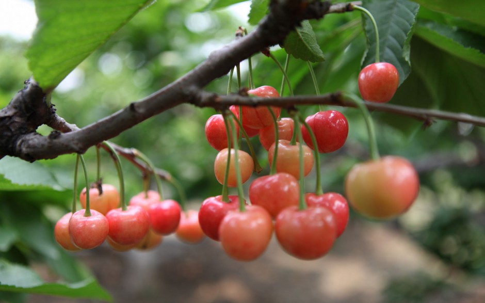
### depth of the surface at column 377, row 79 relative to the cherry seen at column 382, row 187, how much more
48 mm

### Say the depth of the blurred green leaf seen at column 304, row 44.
245 mm

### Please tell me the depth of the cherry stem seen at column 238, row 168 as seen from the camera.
214 mm

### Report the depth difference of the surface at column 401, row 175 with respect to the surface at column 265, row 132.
-63 mm

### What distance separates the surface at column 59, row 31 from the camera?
213 mm

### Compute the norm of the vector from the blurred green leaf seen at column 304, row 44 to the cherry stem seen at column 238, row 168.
65 mm

